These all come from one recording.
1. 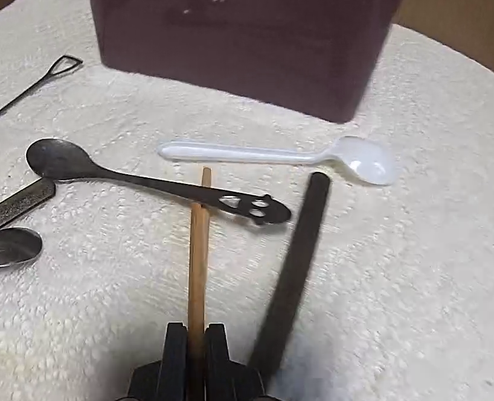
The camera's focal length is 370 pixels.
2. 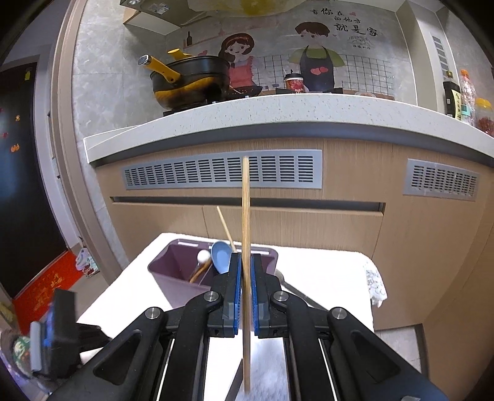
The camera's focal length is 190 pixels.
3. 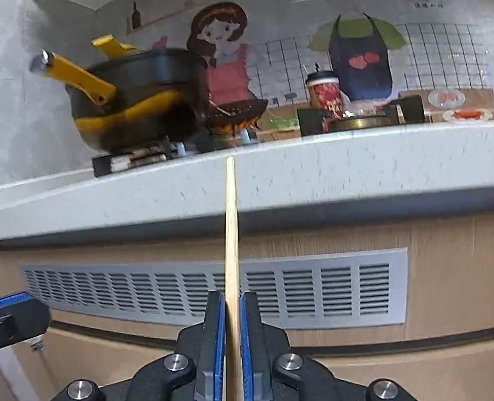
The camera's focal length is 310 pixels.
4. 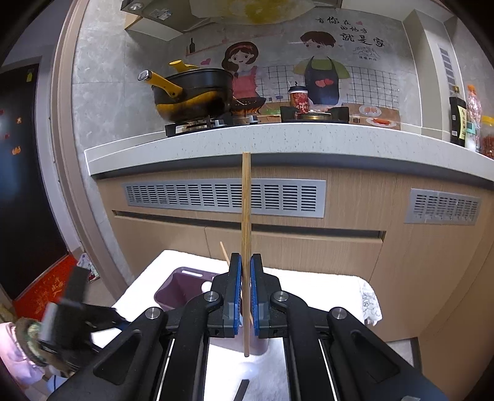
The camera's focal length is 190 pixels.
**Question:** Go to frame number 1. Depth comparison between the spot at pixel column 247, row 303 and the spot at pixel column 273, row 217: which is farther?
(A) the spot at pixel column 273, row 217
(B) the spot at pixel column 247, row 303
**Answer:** A

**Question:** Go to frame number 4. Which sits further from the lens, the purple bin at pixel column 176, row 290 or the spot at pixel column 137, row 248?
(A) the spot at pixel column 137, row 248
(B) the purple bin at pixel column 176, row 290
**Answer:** A

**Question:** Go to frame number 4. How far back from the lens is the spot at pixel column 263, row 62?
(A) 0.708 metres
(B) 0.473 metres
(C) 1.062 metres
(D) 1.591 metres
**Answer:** A

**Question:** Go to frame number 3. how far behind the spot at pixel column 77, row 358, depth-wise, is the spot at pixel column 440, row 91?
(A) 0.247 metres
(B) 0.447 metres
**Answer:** A

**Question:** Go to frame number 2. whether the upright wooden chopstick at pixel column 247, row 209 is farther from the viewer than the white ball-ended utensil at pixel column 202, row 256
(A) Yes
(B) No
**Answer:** B

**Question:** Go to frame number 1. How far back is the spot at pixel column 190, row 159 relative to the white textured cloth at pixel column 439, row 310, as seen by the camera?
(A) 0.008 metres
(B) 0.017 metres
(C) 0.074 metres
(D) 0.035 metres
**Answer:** D

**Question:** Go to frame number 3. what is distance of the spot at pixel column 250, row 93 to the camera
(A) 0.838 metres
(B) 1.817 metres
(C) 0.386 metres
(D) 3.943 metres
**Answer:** A

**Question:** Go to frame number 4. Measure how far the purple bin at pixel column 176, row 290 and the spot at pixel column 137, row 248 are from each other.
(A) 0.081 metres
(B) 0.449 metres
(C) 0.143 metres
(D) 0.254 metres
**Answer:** B

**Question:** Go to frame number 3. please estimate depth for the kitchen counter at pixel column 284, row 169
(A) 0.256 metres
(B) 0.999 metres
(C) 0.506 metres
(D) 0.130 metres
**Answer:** A

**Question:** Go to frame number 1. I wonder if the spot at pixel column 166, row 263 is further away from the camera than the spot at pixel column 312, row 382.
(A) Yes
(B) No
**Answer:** A

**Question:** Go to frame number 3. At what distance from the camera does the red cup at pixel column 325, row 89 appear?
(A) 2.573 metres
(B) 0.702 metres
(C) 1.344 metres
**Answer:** B

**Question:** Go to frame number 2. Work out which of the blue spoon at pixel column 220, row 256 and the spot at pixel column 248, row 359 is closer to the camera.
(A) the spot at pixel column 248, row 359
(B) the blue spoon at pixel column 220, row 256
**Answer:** A

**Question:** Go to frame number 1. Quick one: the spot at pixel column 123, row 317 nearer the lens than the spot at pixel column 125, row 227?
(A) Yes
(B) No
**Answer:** A

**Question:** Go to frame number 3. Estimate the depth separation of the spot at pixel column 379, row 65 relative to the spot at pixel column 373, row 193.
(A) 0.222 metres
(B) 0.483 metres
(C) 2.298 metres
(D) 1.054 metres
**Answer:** B

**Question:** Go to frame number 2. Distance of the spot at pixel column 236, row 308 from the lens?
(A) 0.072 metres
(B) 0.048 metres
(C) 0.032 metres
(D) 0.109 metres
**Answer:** A

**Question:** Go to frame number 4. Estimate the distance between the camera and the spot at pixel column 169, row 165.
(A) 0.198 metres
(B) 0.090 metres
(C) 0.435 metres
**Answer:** C

